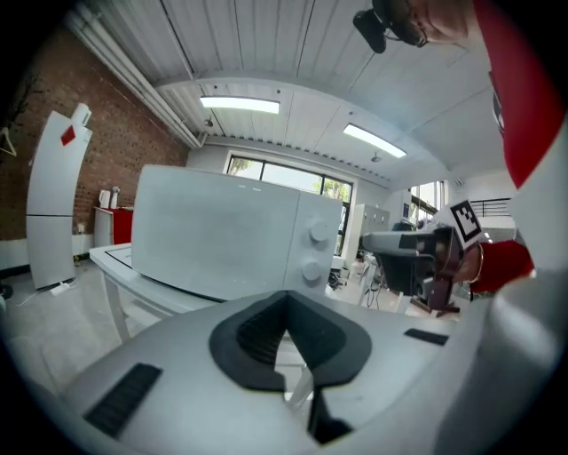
Question: Which is farther away in this picture, point column 188, row 174 or point column 296, row 108?
Answer: point column 296, row 108

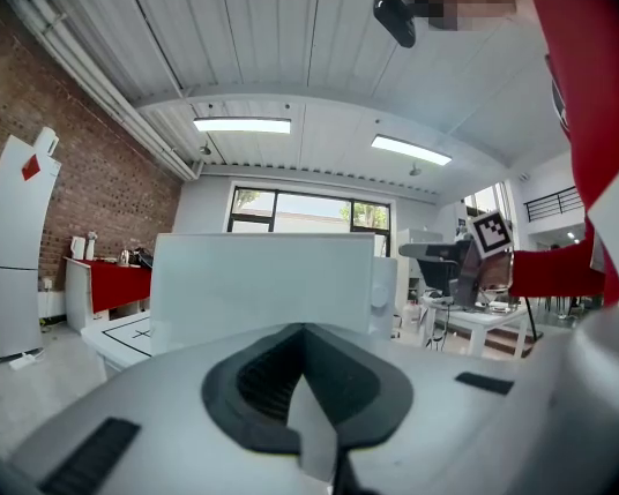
Question: Which is farther away in this picture, point column 370, row 97 or point column 375, row 127?
Answer: point column 375, row 127

